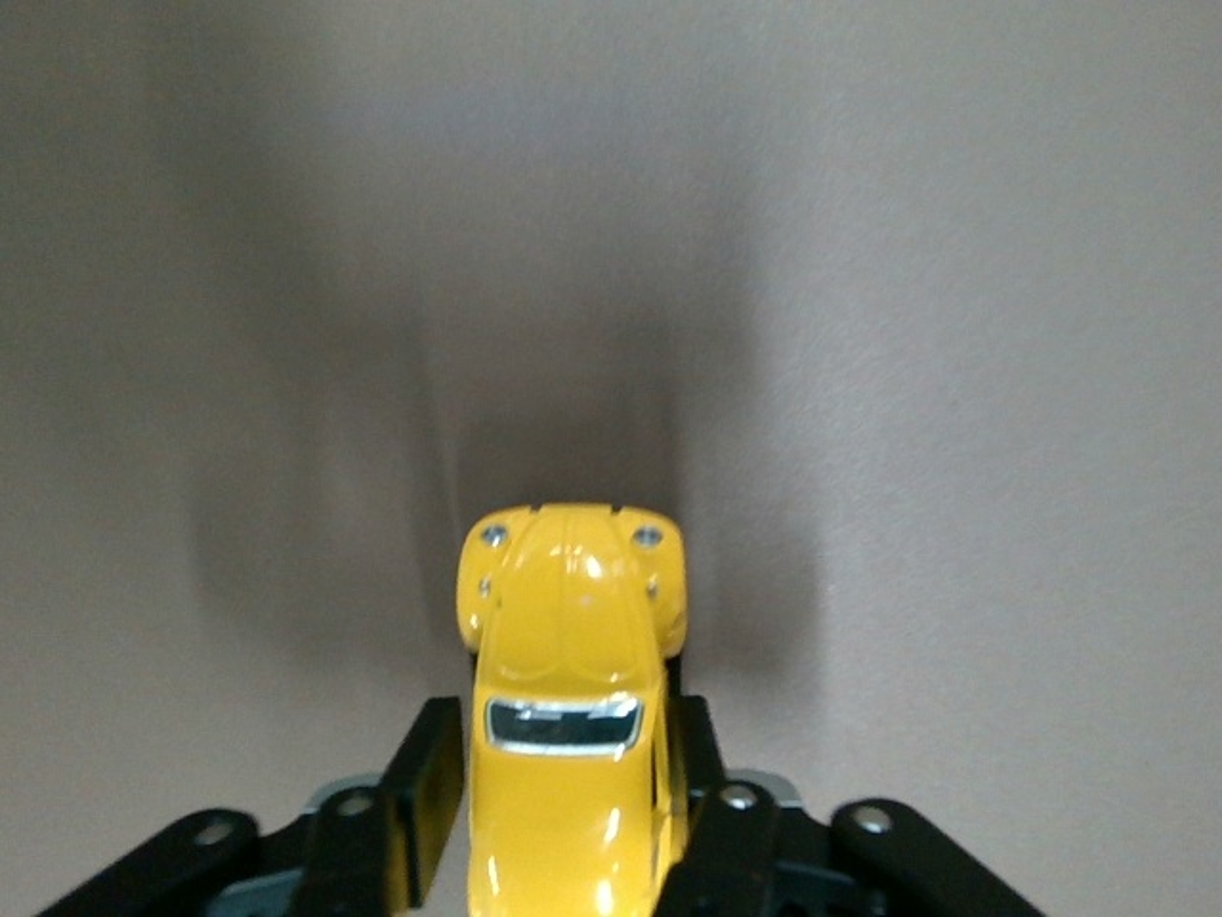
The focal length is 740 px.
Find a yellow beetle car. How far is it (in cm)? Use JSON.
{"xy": [569, 587], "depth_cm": 13.5}
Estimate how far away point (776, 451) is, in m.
0.157
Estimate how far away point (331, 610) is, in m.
0.164
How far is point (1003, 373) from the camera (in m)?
0.154
